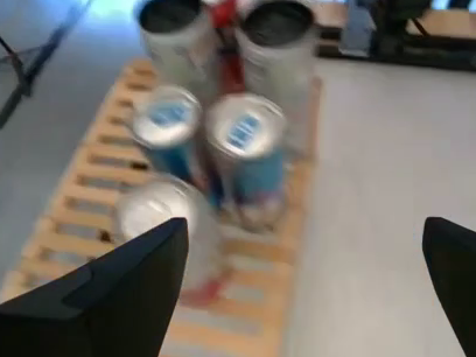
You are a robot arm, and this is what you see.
**Question:** Which image direction, left or right, takes a centred tool toward the lid at (x=166, y=117)?
**Answer:** left

**Question:** If grasping right here misses the lid at (x=166, y=117), should the retry be further to the right or left in the camera view?
**Answer:** left

